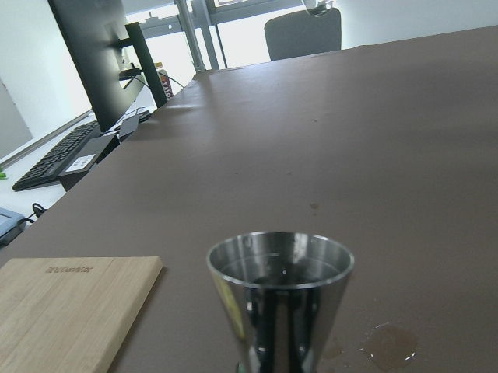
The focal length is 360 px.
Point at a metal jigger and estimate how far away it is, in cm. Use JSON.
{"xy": [251, 266], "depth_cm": 14.6}
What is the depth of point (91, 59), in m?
0.874
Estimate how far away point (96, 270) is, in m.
0.450
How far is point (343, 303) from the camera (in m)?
0.353
